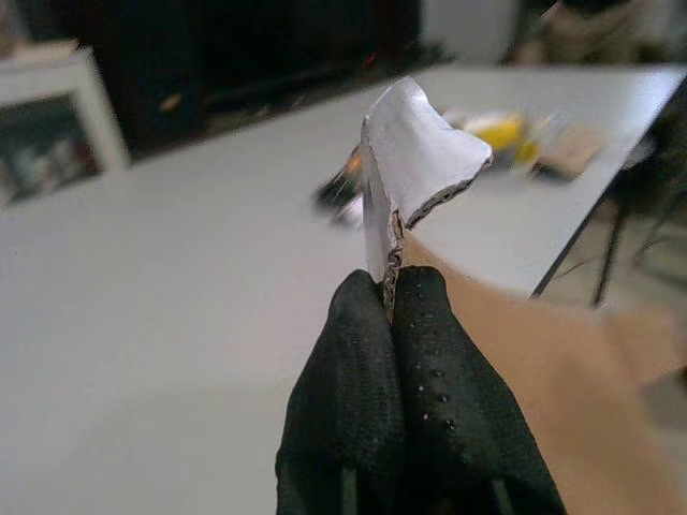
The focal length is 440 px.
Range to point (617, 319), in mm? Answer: About 215 millimeters
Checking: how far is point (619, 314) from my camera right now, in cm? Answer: About 21.6 centimeters
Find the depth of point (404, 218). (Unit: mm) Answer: About 84 millimeters
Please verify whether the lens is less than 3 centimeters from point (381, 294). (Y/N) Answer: N
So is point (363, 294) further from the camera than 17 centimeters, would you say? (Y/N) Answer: N
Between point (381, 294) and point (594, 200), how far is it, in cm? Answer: About 39.4 centimeters
